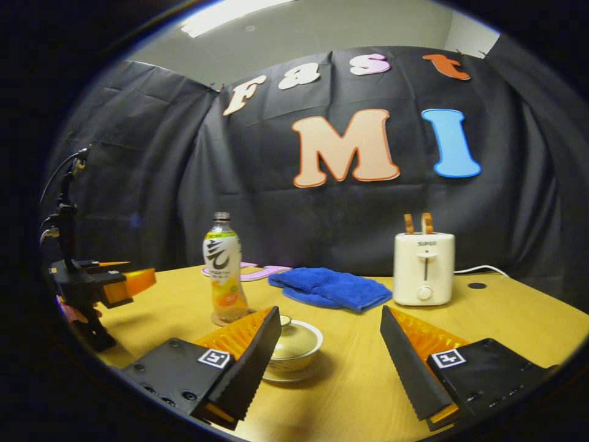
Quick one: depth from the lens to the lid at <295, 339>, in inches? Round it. It's about 7 inches away.
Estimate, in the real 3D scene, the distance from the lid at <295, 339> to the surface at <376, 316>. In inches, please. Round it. Approximately 9 inches.
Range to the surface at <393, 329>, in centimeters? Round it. Maybe 10 centimeters.
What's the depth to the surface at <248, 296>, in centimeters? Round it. Depth: 48 centimeters.
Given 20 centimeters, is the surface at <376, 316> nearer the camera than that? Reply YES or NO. NO
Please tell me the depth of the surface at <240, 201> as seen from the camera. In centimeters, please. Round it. It's 93 centimeters away.
